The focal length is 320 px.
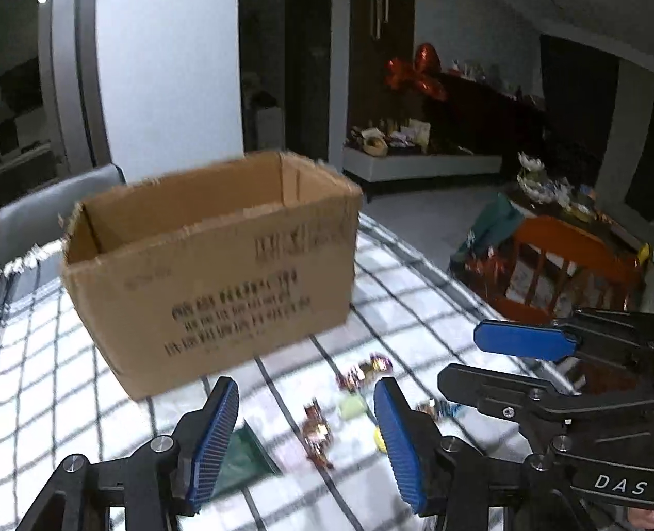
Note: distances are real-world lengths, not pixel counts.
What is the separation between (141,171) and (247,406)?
4.222 ft

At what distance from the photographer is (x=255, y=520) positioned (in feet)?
0.537

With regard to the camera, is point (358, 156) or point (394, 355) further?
point (358, 156)

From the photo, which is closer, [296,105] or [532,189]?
[532,189]

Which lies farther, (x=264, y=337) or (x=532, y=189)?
(x=532, y=189)

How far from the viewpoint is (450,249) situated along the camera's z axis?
1.944 meters

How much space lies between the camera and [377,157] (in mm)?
2241

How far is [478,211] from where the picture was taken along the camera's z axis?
2.524 meters

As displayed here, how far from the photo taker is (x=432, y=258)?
1.843 meters

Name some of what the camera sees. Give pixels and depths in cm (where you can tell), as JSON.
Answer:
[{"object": "checked tablecloth", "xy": [26, 365]}, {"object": "open cardboard box", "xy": [216, 272], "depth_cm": 21.2}, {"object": "green packet", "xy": [240, 455], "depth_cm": 19.8}]

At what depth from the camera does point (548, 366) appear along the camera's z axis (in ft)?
0.935

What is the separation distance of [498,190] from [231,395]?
3.695 metres

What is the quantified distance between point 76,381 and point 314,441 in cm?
25.7

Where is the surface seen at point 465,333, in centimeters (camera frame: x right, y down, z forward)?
(15.9, 7.4, 33.1)

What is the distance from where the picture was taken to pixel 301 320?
0.292m

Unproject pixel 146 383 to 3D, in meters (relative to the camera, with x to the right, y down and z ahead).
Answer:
(-0.154, 0.098, 0.226)

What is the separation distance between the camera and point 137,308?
0.189m

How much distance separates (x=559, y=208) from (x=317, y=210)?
7.040 feet
